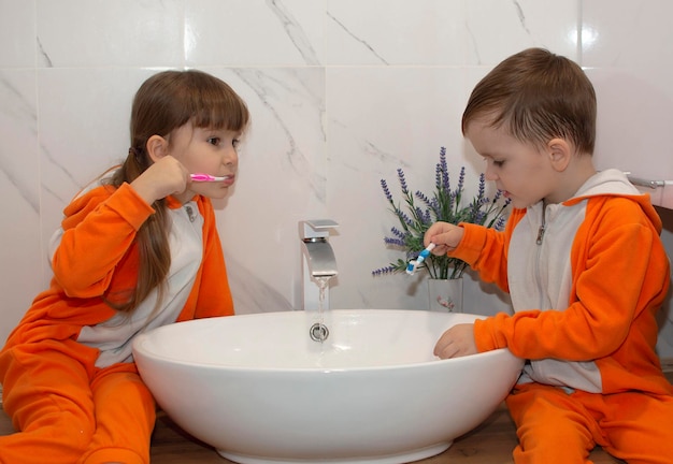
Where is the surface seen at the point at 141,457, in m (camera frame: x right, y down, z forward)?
(-0.27, 0.31, 1.07)

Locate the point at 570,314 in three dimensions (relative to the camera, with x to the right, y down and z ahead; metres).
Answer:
(0.35, 0.12, 1.17)

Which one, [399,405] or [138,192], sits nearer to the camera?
[399,405]

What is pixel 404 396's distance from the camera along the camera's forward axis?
3.38 ft

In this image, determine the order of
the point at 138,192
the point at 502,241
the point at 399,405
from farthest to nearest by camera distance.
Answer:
the point at 502,241 → the point at 138,192 → the point at 399,405

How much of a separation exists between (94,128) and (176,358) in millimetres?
566

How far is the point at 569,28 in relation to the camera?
5.31 feet

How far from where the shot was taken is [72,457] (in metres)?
1.09

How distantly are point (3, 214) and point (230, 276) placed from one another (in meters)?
0.45

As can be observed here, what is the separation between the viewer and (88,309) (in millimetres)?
1330

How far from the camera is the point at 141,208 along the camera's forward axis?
121 cm

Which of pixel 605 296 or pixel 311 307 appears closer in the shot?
pixel 605 296

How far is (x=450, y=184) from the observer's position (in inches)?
63.7

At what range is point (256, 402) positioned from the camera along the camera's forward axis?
1021mm

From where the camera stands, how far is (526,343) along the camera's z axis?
3.76 feet

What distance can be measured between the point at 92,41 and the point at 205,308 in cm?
56

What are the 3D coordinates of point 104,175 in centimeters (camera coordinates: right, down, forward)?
(-44, -11, 148)

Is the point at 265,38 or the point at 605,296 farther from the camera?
the point at 265,38

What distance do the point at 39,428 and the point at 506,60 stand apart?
93cm

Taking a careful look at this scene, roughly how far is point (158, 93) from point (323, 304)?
48cm

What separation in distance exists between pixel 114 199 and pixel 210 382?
1.17 ft

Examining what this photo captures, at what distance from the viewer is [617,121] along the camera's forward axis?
4.73ft

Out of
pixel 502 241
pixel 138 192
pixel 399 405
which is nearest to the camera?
pixel 399 405
